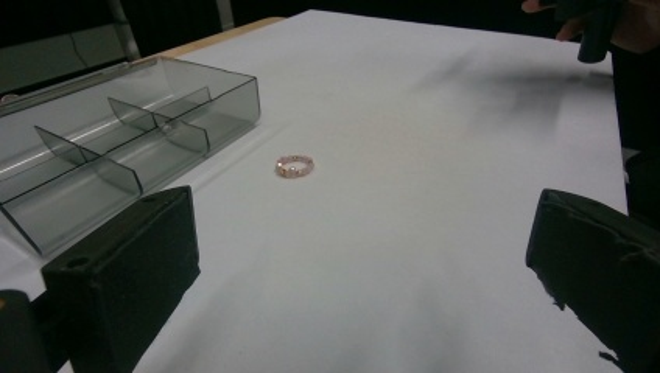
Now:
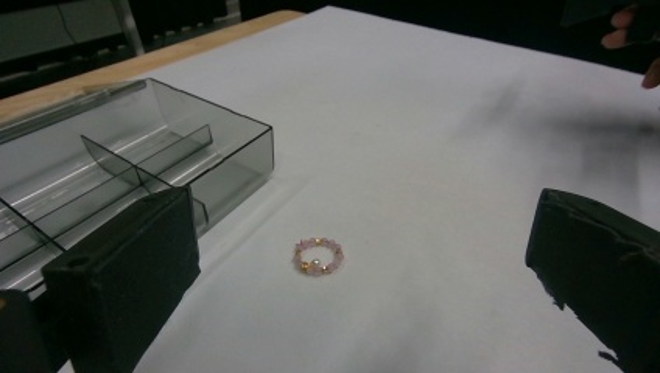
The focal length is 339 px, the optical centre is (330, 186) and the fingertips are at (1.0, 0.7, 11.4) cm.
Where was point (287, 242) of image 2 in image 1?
[271, 161]
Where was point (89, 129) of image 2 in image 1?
[113, 95]
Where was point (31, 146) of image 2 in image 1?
[70, 104]
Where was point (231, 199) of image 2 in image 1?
[227, 137]
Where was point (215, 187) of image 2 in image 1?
[214, 129]
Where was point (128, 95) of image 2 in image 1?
[143, 69]
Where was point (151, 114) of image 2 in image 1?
[162, 86]
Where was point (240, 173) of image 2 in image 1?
[233, 121]
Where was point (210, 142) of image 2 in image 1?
[209, 100]
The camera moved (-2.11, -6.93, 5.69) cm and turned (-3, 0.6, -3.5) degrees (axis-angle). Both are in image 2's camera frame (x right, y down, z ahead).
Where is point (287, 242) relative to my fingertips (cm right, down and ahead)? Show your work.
Same point in image 1: (271, 161)
Lens distortion: small
With the camera's turn undone = (271, 161) rotated by (3, -0.6, 3.5) degrees = (269, 139)
Disparity in y = 139 − 242 = -103 px
Pixels from centre = 139 − 186 = -47 px
Depth = (focal length × move down − pixels from centre × move ahead) / disparity = (339 × (-6.93) − (-47) × 5.69) / (-103) = (-2349.27 − (-267.43)) / (-103) = -2081.84 / (-103) = 20.2 cm
Right of the camera = (x − centre x) × depth / focal length = (287 − 330) × 20.2 / 339 = -2.6 cm
Down from the camera = (y − centre y) × depth / focal length = (242 − 186) × 20.2 / 339 = 3.3 cm
From the fingertips = (right, down, depth) − fingertips = (-2.6, 3.3, 20.2) − (1.0, 0.7, 11.4) = (-3.6, 2.6, 8.8) cm
Between the fingers? no
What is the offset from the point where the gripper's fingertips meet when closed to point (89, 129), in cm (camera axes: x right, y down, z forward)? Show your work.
Same point in image 1: (113, 95)
Lens distortion: small
With the camera's turn undone = (113, 95) rotated by (3, -0.6, 3.5) degrees = (111, 61)
Disparity in y = 61 − 129 = -68 px
Pixels from centre = 61 − 186 = -125 px
Depth = (focal length × move down − pixels from centre × move ahead) / disparity = (339 × (-6.93) − (-125) × 5.69) / (-68) = (-2349.27 − (-711.25)) / (-68) = -1638.02 / (-68) = 24.1 cm
Right of the camera ≈ -17.3 cm
Down from the camera ≈ -4.1 cm
From the fingertips = (right, down, depth) − fingertips = (-17.3, -4.1, 24.1) − (1.0, 0.7, 11.4) = (-18.3, -4.8, 12.7) cm
Between the fingers? no
